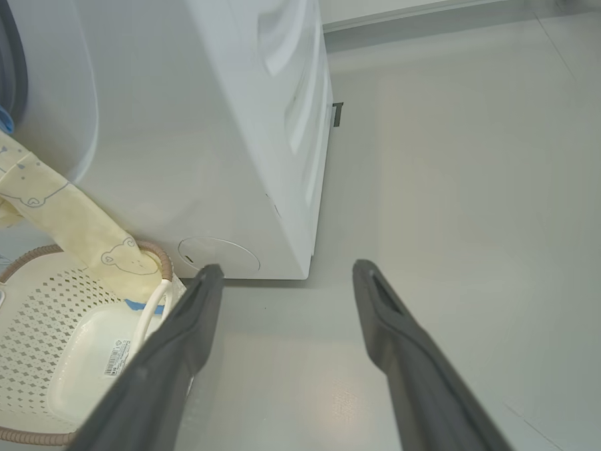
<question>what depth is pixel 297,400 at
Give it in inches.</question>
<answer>14.9 inches</answer>
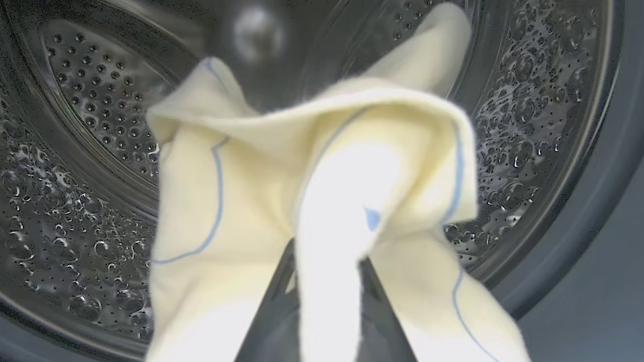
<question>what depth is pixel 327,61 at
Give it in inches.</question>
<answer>16.3 inches</answer>
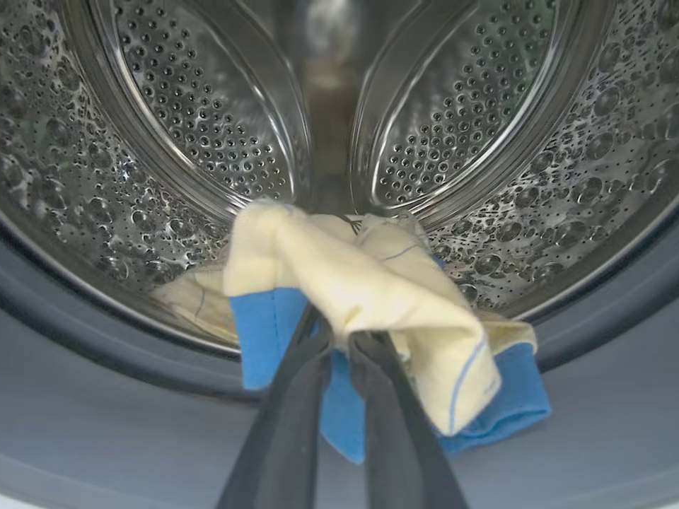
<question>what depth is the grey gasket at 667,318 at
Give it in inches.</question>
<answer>5.1 inches</answer>
